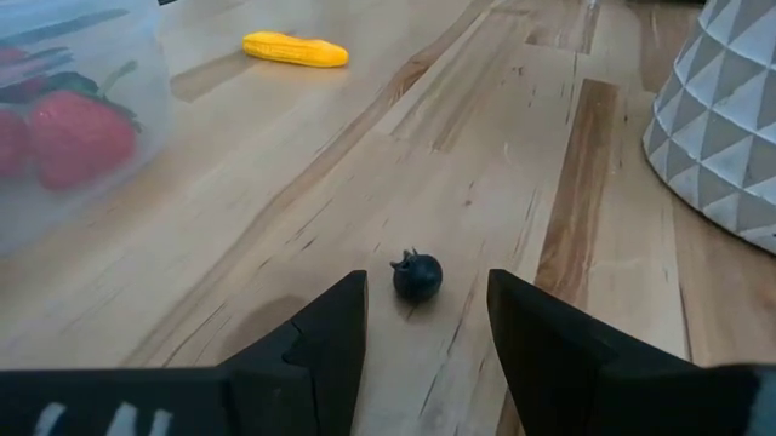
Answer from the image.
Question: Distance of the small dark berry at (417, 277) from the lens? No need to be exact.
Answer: That's 11 centimetres.

